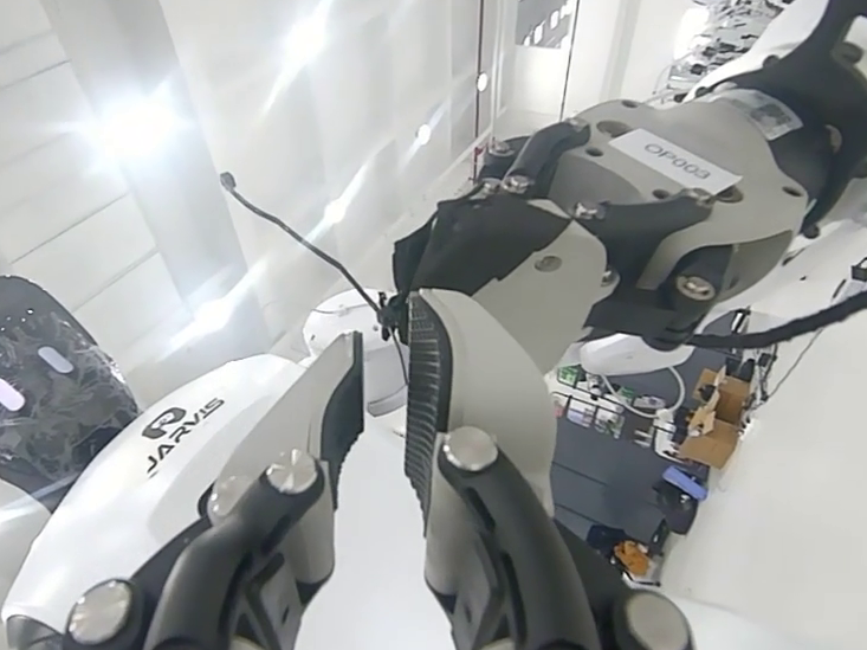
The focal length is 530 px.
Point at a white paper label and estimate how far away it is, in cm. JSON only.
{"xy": [660, 155], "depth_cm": 15.9}
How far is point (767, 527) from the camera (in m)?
2.782
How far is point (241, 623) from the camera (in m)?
0.070
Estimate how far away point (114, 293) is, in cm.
449.1
